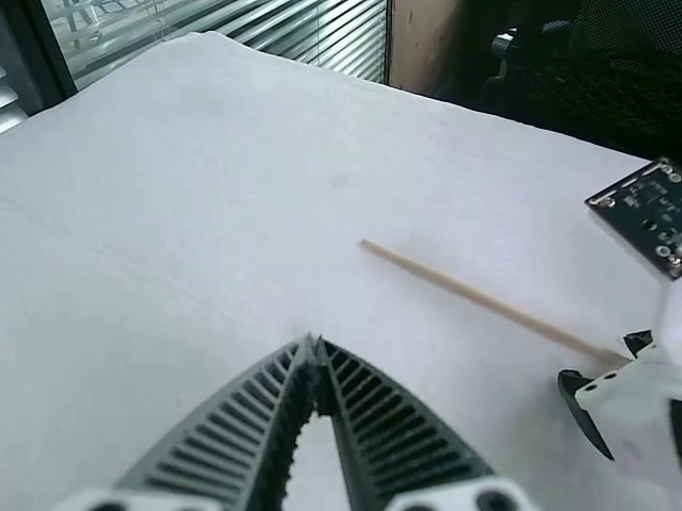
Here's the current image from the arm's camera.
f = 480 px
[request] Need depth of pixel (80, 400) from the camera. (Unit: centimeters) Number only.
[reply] 26.5
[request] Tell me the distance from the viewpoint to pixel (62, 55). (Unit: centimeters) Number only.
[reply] 47.9
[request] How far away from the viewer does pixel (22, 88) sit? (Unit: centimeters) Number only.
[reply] 48.2
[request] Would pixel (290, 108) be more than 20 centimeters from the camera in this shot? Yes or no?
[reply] Yes
